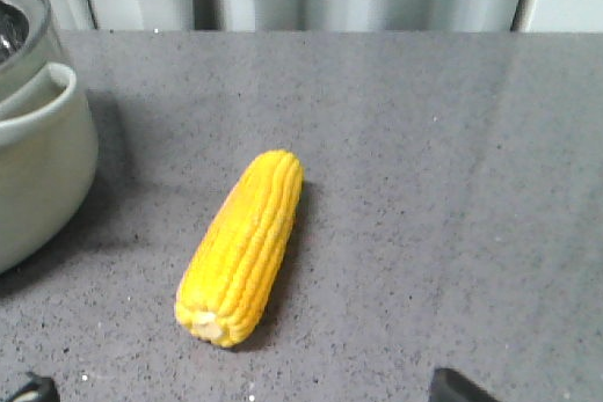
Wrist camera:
Any idea how wide the corn seen at (227, 280) is (centimeters)? Roughly is fine.
Answer:
I'd say 5 centimetres.
How far from the camera would you say the corn seen at (227, 280) is (centimeters)? Roughly is fine.
Answer:
31 centimetres, roughly.
